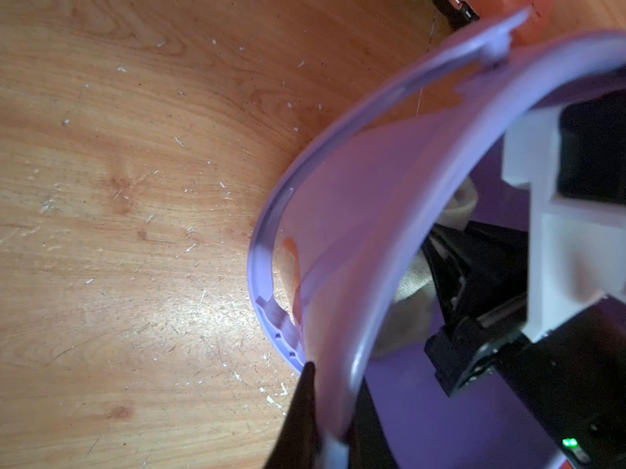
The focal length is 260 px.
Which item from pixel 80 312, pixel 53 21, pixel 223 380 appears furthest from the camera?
pixel 223 380

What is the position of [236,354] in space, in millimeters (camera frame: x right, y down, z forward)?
(-69, 104, 253)

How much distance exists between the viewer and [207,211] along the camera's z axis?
21.3 centimetres

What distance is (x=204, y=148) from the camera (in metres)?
0.202

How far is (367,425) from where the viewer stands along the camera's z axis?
0.204 ft

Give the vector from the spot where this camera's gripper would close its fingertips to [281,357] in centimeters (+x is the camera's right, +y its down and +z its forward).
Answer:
(-3.7, 6.6, 17.3)

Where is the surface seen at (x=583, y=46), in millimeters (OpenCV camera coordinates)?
(63, -41, 56)

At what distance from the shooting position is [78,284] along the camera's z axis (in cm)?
19.6

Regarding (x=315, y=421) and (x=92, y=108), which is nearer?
(x=315, y=421)

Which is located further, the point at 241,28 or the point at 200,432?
the point at 200,432

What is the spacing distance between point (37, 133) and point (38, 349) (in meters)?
0.137

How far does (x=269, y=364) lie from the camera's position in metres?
0.269

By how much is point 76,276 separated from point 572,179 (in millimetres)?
275

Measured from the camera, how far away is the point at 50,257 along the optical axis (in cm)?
18.7

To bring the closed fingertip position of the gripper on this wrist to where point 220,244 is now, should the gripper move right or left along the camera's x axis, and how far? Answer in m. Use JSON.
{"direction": "left", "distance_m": 0.082}

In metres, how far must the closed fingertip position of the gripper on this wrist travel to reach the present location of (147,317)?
0.182

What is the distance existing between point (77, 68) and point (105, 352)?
0.605 ft

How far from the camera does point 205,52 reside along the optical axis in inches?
7.41

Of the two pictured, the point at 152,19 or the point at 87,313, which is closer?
the point at 152,19

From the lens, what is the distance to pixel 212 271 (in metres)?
0.226

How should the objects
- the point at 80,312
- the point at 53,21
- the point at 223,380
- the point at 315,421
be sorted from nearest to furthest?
the point at 315,421 → the point at 53,21 → the point at 80,312 → the point at 223,380

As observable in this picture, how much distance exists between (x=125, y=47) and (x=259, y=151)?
0.330 ft

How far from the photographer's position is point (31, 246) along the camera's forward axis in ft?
0.598

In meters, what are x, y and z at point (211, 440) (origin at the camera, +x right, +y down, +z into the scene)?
(-0.097, 0.185, 0.265)

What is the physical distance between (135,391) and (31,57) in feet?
0.742

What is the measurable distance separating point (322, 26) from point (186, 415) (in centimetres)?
33.7

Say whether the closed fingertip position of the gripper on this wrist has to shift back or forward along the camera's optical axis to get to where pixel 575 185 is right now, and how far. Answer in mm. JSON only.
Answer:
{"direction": "back", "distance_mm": 20}
